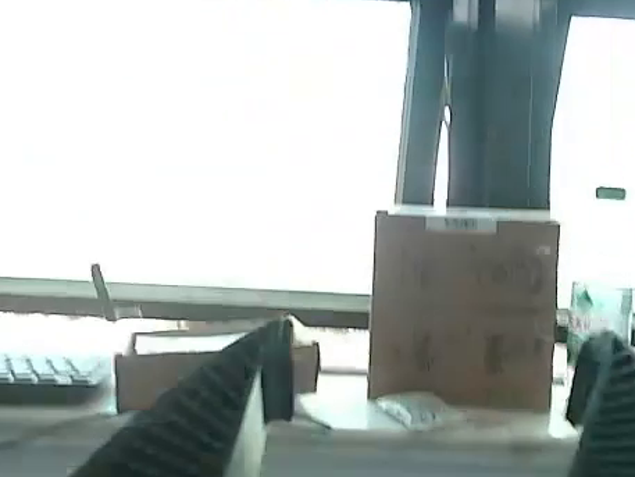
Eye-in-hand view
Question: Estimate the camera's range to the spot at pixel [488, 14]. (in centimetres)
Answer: 69.5 centimetres or so.

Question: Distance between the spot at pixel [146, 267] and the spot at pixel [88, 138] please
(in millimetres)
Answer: My estimate is 186 millimetres.

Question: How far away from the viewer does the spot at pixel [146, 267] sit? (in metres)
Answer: About 0.854 metres from the camera.

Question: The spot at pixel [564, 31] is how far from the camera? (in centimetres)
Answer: Looks like 75.7 centimetres.

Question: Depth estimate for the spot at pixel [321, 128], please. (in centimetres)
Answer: Depth: 81.9 centimetres.

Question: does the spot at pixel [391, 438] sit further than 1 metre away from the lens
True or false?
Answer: False.

